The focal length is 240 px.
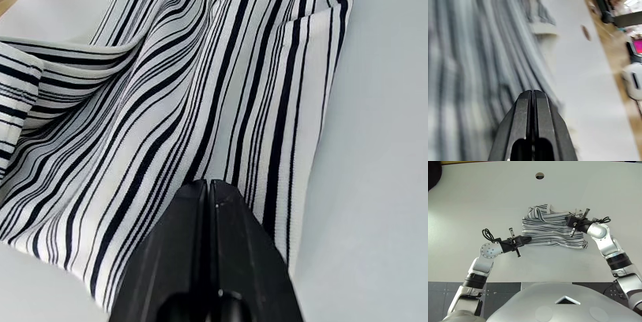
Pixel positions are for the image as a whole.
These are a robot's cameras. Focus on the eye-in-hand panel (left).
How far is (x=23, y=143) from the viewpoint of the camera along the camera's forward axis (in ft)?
0.508

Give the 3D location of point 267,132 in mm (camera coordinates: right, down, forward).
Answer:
(24, -13, 109)

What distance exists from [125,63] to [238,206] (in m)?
0.142

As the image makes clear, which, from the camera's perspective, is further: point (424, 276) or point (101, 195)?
point (101, 195)

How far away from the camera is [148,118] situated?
0.409ft

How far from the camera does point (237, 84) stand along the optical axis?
0.411 ft

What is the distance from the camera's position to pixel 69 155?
0.465 feet

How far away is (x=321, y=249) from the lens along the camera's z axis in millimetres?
88

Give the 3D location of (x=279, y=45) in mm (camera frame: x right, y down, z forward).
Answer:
(35, -61, 131)

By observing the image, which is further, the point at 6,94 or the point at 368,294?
the point at 6,94

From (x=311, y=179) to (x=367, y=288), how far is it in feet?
0.140

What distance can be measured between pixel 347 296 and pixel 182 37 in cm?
16.1

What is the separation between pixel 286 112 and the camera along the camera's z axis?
11.2 cm

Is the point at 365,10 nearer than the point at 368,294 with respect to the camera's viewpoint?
No

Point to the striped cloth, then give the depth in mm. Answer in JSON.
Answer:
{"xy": [158, 114], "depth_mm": 125}

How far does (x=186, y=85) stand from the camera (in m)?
0.134

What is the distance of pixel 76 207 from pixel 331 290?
112 mm

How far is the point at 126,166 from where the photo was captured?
11.1 centimetres
